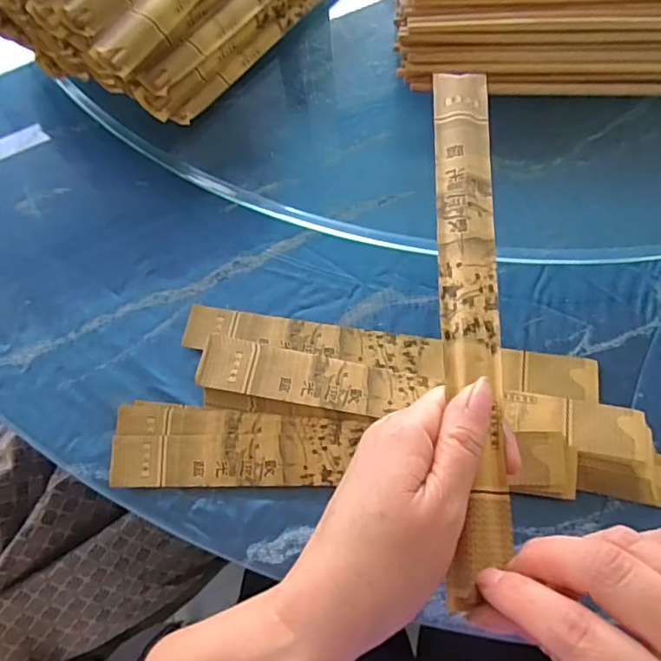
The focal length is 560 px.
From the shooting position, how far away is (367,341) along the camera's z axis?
1.201 feet

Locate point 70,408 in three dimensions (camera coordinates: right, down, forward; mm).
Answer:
(-169, 50, 362)

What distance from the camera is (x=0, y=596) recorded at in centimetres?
49.8

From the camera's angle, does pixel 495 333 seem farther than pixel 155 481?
No

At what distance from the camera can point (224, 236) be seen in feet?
1.34

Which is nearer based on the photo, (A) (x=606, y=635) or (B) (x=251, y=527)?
(A) (x=606, y=635)

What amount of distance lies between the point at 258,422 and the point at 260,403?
1.1cm

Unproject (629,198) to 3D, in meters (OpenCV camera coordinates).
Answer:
(0.213, -0.094, 0.397)

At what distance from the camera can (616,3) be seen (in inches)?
15.78

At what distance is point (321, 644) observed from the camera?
0.20 meters

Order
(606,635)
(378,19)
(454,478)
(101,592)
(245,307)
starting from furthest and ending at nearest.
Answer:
(101,592), (378,19), (245,307), (454,478), (606,635)

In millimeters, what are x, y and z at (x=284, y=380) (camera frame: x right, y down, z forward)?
(-29, 31, 344)

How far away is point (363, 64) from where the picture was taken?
418 mm

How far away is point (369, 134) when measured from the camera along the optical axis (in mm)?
404

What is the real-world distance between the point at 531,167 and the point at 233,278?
22.9cm

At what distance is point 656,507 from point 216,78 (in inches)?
15.83

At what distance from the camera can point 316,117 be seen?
40.7 cm

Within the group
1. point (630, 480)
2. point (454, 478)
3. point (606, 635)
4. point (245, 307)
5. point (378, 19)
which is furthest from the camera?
point (378, 19)

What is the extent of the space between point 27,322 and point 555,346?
1.176 feet

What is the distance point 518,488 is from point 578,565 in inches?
5.28

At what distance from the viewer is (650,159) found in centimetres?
40.5

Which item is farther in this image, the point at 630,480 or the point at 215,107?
the point at 215,107

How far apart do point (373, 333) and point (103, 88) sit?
0.27 metres
